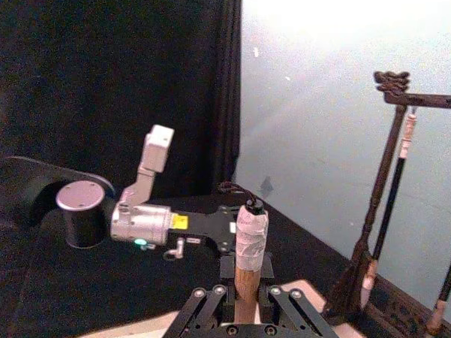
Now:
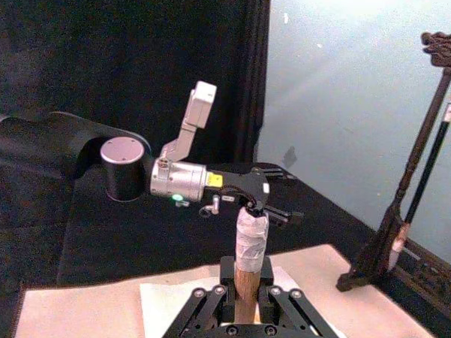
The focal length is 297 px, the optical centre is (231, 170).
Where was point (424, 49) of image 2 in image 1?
[377, 87]
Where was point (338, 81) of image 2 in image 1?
[307, 112]
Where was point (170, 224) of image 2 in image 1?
[139, 267]
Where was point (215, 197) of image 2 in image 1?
[180, 240]
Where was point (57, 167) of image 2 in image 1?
[9, 216]
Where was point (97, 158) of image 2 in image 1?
[57, 202]
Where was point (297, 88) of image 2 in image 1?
[270, 119]
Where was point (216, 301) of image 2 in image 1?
on the gripper
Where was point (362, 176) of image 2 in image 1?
[336, 206]
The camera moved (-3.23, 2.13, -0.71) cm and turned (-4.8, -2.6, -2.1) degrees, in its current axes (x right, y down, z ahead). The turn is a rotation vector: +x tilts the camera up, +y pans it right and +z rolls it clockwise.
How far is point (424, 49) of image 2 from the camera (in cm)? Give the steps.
Match in image 1: (377, 87)
Lens distortion: small
With the camera's turn undone = (377, 87) rotated by (4.8, 2.6, 2.1) degrees = (402, 63)
Shift in x = 402 - 424 = -22 px
Pixels from centre = 402 - 231 = 171 px
Depth = (focal length * move right - pixels from centre * move ahead) / shift = (297 * (-3.23) - 171 * (-0.71)) / (-22) = (-959.31 - (-121.41)) / (-22) = -837.9 / (-22) = 38.1 cm
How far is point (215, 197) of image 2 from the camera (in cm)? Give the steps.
Match in image 1: (180, 240)
Lens distortion: small
With the camera's turn undone = (180, 240) rotated by (4.8, 2.6, 2.1) degrees = (192, 212)
Shift in x = 192 - 215 = -23 px
Pixels from centre = 192 - 231 = -39 px
Depth = (focal length * move right - pixels from centre * move ahead) / shift = (297 * (-3.23) - (-39) * (-0.71)) / (-23) = (-959.31 - 27.69) / (-23) = -987 / (-23) = 42.9 cm
